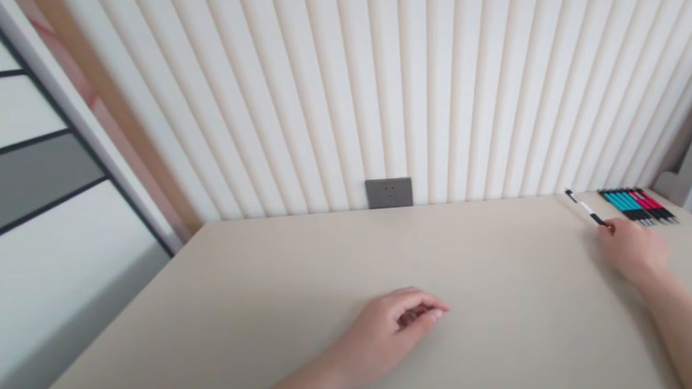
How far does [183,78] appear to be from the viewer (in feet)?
1.52

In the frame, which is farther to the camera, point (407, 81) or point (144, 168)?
point (144, 168)

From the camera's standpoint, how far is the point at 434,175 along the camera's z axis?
1.837 feet

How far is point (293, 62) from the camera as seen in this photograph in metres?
0.42

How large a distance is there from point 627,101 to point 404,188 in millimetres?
474

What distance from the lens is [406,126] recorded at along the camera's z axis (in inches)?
19.02

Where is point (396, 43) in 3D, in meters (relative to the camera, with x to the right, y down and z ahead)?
(0.061, -0.278, 0.373)

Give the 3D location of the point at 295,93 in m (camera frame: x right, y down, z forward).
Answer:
(-0.079, -0.200, 0.458)

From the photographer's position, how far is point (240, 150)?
56.1cm

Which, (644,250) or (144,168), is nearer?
(644,250)

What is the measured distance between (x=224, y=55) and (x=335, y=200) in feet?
1.21

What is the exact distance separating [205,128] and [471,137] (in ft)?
1.41

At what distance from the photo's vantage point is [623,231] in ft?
1.21

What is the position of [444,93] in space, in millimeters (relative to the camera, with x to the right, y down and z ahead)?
(146, -209, 424)

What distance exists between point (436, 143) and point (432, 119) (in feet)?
0.20

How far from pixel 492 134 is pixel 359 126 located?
0.777 ft

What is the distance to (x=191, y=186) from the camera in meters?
0.65

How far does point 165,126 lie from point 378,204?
385mm

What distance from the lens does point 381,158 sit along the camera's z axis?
1.772 ft

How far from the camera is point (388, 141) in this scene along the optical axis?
20.09 inches
